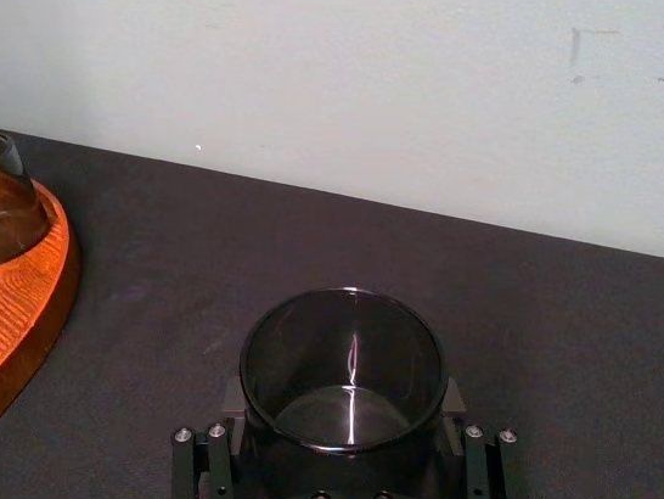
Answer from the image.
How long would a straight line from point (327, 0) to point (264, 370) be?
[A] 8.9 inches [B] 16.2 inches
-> [A] 8.9 inches
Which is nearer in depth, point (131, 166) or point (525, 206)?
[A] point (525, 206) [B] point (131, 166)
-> [A] point (525, 206)
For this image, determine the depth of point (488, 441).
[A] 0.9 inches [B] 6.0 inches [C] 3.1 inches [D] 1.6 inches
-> [B] 6.0 inches
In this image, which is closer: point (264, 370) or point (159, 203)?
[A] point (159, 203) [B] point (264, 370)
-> [B] point (264, 370)
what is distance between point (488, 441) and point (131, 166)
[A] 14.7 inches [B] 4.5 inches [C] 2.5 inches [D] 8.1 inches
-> [A] 14.7 inches
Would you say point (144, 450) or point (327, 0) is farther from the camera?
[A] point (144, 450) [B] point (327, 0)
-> [B] point (327, 0)
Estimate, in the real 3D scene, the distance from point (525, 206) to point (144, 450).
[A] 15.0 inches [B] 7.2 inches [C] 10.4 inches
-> [C] 10.4 inches
